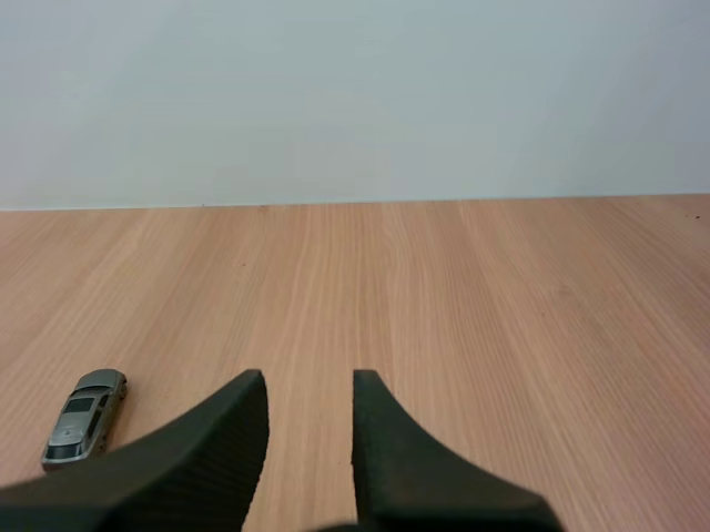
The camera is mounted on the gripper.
* **distance camera to the spot at (427,198) (centimetres):** 48.7
* **the spot at (16,239) depth (centimetres):** 43.9
* **the spot at (193,215) range from camera (centimetres):** 47.3
* **camera depth of the spot at (403,44) (centimetres):** 39.4
* **far object the spot at (216,43) vs the spot at (2,394):** spot at (216,43)
* **the spot at (498,459) depth estimate (centimetres):** 23.1
